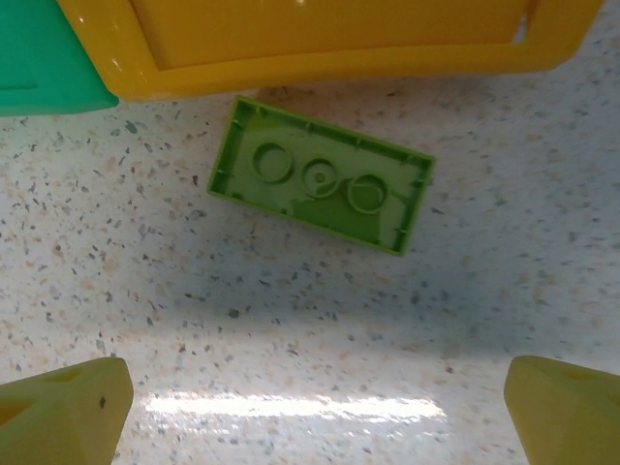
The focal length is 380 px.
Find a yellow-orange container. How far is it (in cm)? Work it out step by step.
Pixel: (153, 48)
Edge pixels: (87, 50), (574, 50)
Apparent size = 574 - 87 = 487 px
Physical size ≈ 11.6 cm
Distance = focal length · physical size / apparent size = 380 · 11.6 / 487 = 9.1 cm
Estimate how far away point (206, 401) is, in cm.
13.5
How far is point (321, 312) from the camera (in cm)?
13.1
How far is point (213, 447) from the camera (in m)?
0.136
